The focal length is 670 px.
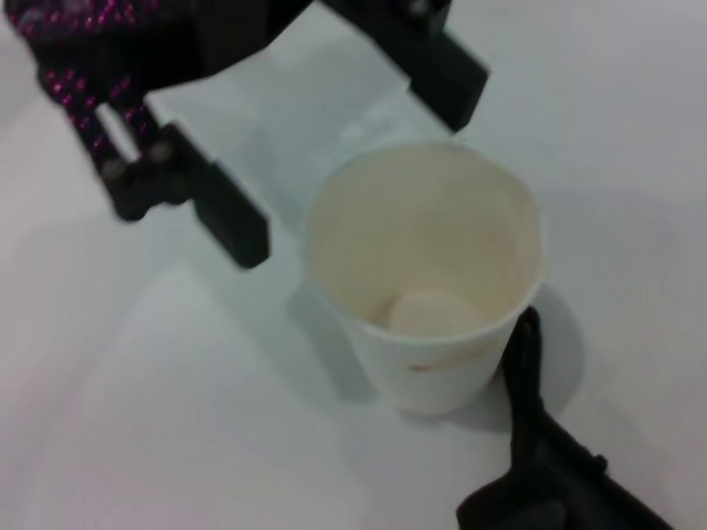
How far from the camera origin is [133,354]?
28.4 cm

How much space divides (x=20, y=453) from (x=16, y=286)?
0.082 m

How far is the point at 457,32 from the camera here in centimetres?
37.7

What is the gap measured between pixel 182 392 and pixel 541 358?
5.69 inches

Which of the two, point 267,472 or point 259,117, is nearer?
point 267,472

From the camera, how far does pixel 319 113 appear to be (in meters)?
0.352

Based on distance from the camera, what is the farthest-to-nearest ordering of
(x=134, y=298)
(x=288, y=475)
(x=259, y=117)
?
(x=259, y=117) → (x=134, y=298) → (x=288, y=475)

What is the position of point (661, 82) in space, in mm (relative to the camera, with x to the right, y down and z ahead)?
(152, -93, 341)

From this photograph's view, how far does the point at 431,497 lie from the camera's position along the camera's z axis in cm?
24.0

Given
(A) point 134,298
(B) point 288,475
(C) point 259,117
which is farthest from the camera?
(C) point 259,117

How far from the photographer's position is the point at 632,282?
281 millimetres

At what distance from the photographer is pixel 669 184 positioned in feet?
1.004

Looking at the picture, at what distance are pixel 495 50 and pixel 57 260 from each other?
0.249m

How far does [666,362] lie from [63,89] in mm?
228

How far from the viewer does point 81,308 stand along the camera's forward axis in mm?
300

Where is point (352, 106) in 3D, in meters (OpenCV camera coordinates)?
(-0.004, -0.084, 0.353)

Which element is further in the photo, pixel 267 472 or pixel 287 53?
pixel 287 53

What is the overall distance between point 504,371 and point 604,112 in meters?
0.152

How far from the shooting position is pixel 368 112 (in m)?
0.350

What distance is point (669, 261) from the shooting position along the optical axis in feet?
0.933

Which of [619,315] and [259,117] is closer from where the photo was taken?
[619,315]

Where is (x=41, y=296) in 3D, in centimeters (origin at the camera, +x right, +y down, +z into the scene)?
(-14.4, 1.3, 30.5)

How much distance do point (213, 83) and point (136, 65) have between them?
208 millimetres
